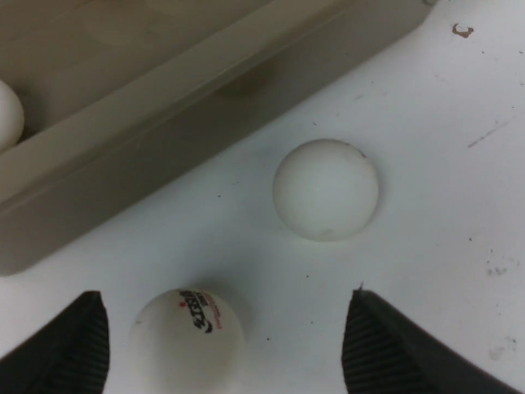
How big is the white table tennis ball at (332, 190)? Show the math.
True size ~ 3.9 cm
Opposite edges: (273, 190), (378, 190)
Size in pixels = 378 - 273 = 105 px
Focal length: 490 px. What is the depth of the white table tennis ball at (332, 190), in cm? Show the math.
Depth = focal length * true size / size in pixels = 490 * 3.9 / 105 = 18.2 cm
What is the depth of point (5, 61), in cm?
27.1
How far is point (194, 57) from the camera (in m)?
0.138
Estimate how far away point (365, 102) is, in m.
0.237
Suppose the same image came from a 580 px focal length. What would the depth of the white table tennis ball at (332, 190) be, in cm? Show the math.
Depth = focal length * true size / size in pixels = 580 * 3.9 / 105 = 21.5 cm
